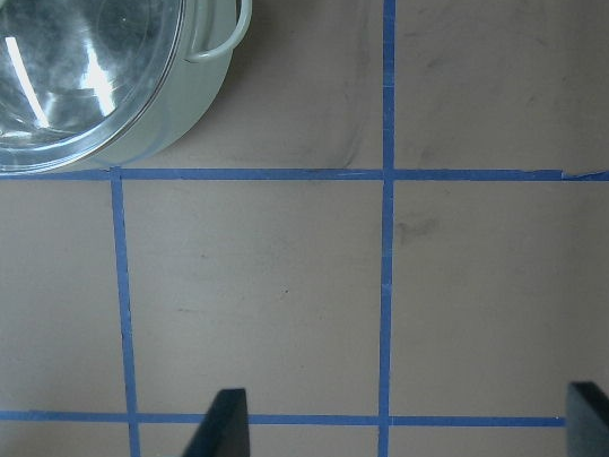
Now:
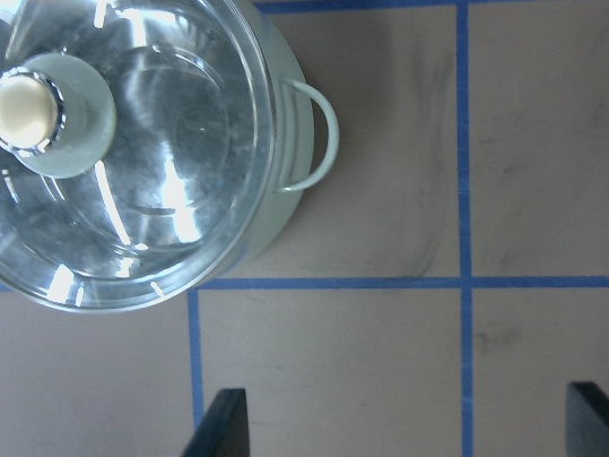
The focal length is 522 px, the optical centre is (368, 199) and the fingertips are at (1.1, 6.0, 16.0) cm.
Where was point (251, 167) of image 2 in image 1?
[163, 32]
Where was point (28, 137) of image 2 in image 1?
out of view
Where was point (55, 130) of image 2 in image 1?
out of view
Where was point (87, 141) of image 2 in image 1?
out of view
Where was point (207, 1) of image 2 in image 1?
out of view
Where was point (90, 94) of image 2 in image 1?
out of view
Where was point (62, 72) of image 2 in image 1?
out of view
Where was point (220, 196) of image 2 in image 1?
[139, 74]
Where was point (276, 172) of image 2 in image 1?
[187, 36]
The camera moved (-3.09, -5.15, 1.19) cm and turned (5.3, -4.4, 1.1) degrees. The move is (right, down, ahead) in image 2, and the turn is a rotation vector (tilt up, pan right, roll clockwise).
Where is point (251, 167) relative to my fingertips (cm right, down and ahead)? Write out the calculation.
In image 1: (163, 32)
Lens distortion: small
Without the rotation = (163, 32) rotated by (-5.3, 4.4, -1.1) degrees = (210, 91)
Shift in y = 91 - 167 = -76 px
Pixels from centre = 91 - 199 = -108 px
Depth = (focal length · move down - pixels from centre · move ahead) / shift = (522 · (-5.15) - (-108) · 1.19) / (-76) = (-2688.3 - (-128.52)) / (-76) = -2559.78 / (-76) = 33.7 cm
Right of the camera = (x - centre x) · depth / focal length = (251 - 368) · 33.7 / 522 = -7.6 cm
Down from the camera = (y - centre y) · depth / focal length = (167 - 199) · 33.7 / 522 = -2.1 cm
Offset = (right, down, depth) - fingertips = (-7.6, -2.1, 33.7) - (1.1, 6.0, 16.0) = (-8.7, -8.1, 17.7) cm
Would closing now pinch that exact spot? no
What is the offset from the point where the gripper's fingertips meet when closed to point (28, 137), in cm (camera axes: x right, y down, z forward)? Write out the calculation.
In image 1: out of view, so can't triangulate
Depth by eye ≈ 26.5 cm
Right of the camera = (x - centre x) · depth / focal length = (28 - 368) · 26.5 / 522 = -17.3 cm
Down from the camera = (y - centre y) · depth / focal length = (137 - 199) · 26.5 / 522 = -3.1 cm
Offset = (right, down, depth) - fingertips = (-17.3, -3.1, 26.5) - (1.1, 6.0, 16.0) = (-18.4, -9.1, 10.5) cm
Would closing now pinch that exact spot? no
